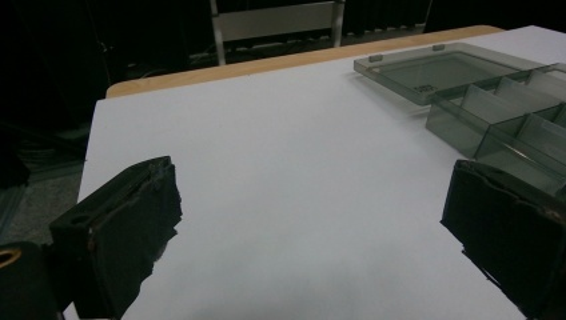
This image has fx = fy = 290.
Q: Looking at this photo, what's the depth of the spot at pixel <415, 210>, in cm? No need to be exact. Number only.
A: 23
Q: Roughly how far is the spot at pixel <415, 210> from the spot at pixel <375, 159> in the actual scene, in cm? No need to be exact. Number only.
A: 6
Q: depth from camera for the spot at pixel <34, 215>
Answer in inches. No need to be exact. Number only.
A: 41
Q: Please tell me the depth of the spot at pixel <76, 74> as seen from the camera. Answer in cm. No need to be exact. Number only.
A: 124
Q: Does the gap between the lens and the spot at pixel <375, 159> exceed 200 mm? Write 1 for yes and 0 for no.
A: 1
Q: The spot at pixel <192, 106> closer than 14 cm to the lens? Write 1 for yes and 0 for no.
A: 0
